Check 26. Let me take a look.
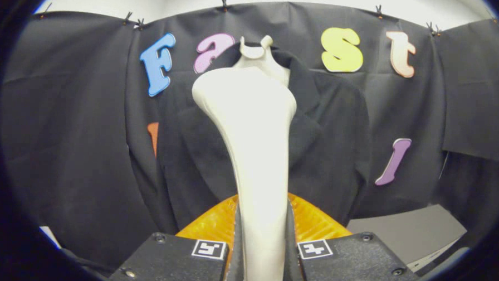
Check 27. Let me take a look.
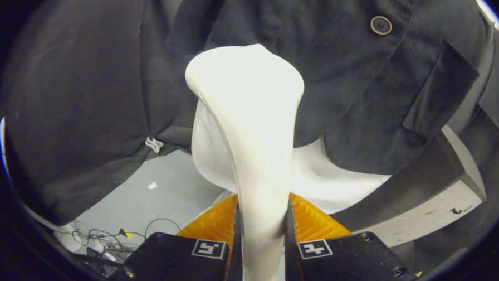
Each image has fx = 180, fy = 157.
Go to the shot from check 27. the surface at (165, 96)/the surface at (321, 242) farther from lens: the surface at (165, 96)
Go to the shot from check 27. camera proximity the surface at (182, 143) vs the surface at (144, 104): the surface at (144, 104)
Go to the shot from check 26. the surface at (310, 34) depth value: 30.8 cm
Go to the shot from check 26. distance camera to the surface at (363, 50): 28.8 cm
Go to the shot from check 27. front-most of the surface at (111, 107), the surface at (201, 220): the surface at (201, 220)
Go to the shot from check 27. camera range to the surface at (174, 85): 39.2 cm
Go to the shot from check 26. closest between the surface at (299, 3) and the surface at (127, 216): the surface at (299, 3)
